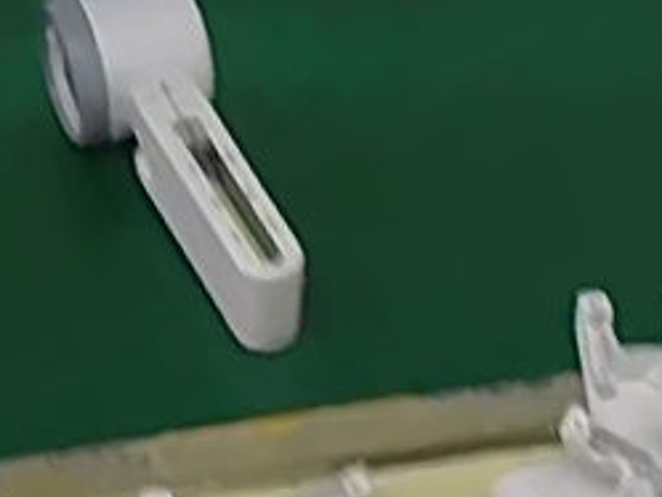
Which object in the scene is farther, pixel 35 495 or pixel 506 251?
pixel 506 251

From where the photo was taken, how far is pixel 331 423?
473 mm

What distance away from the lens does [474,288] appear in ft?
2.126

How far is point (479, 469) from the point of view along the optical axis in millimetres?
444

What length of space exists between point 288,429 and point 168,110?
0.127m

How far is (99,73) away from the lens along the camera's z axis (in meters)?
0.545

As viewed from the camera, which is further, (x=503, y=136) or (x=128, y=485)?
(x=503, y=136)

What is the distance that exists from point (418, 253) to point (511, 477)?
0.218 meters

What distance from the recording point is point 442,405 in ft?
1.565

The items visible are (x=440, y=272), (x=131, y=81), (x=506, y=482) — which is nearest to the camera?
(x=506, y=482)

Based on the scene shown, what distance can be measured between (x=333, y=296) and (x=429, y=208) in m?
0.059

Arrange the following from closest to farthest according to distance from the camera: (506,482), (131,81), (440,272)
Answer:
(506,482) < (131,81) < (440,272)

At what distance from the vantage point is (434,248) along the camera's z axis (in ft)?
2.123

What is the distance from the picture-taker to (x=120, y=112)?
546 mm

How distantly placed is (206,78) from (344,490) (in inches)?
7.18

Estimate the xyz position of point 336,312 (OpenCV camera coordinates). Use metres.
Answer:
(0.002, 0.027, 0.631)

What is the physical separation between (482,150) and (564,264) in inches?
2.49

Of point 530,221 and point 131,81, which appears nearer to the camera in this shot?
point 131,81

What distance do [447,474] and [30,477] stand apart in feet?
0.413

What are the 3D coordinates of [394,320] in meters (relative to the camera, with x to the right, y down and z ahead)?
(0.027, 0.031, 0.634)

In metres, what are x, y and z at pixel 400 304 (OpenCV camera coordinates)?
(0.029, 0.024, 0.637)

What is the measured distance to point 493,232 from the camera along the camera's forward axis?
0.660 metres

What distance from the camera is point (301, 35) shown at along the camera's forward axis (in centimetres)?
69.0
